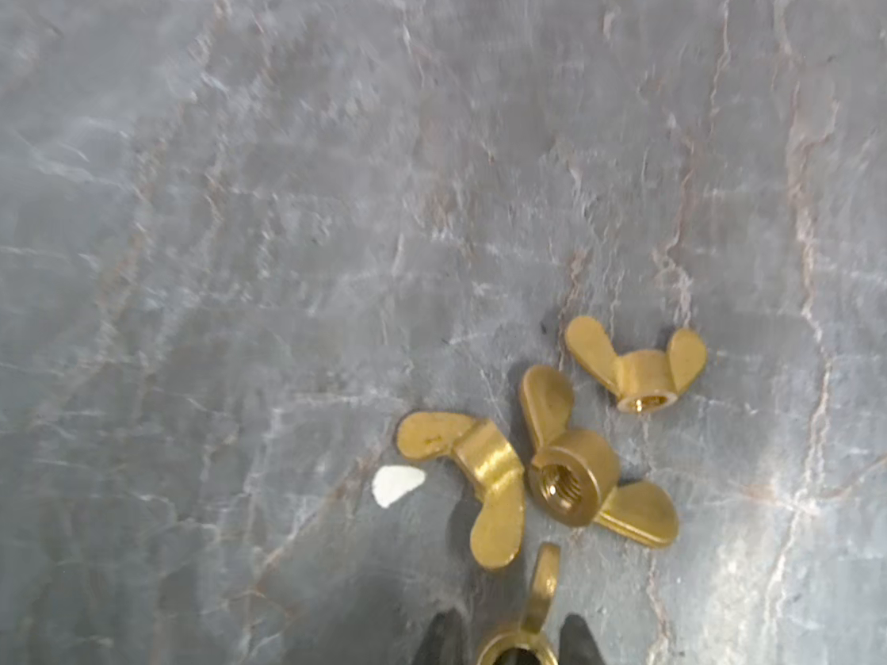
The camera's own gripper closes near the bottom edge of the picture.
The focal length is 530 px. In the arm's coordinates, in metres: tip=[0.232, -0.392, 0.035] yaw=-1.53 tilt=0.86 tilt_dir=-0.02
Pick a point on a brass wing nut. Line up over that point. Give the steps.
Brass wing nut: pixel (646, 376)
Spot straight below the gripper: (507, 630)
Gap right in the image ≈ 0.032 m
Gap up in the image ≈ 0.049 m
Image right, in the arm's axes = (cos(yaw), sin(yaw)) = (cos(-1.53), sin(-1.53)) = (0.041, -0.999)
Image up, in the arm's axes = (-sin(yaw), cos(yaw)) = (0.999, 0.041)
Move = gap right * image right + gap up * image up = 0.032 * (0.041, -0.999) + 0.049 * (0.999, 0.041) = (0.050, -0.030) m
Goal = tip + move = (0.232, -0.392) + (0.050, -0.030) = (0.282, -0.422) m
Length of the move = sqrt(0.050^2 + (-0.030)^2) = 0.058 m
Already lined up (within 0.02 m)? 0.058 >= 0.02, so no
